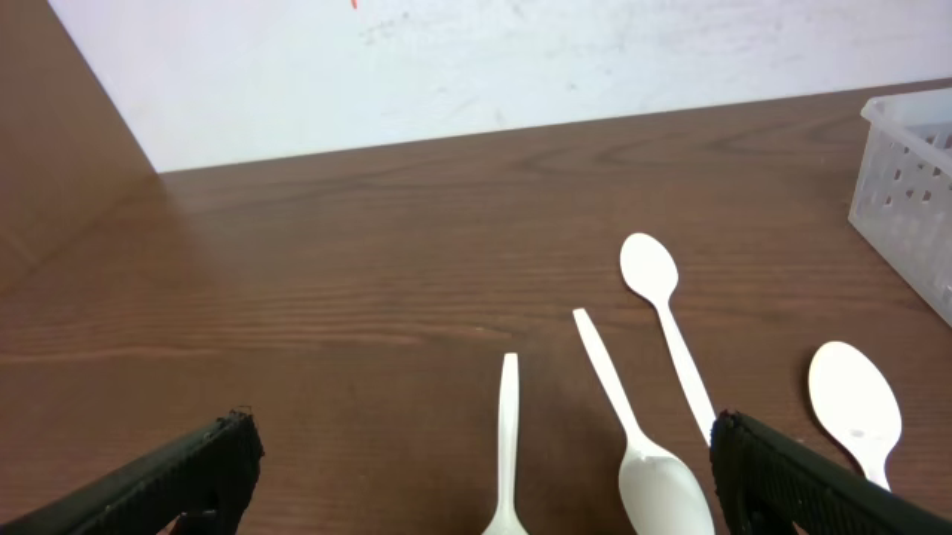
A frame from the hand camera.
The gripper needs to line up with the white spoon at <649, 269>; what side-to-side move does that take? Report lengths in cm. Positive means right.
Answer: 12.3
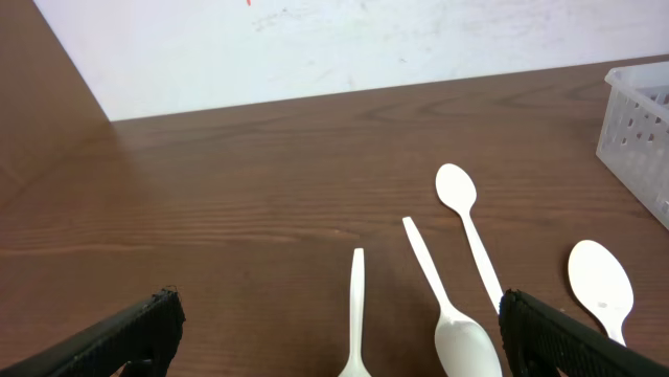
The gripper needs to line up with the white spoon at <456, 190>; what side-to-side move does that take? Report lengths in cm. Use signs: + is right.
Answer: 12.2
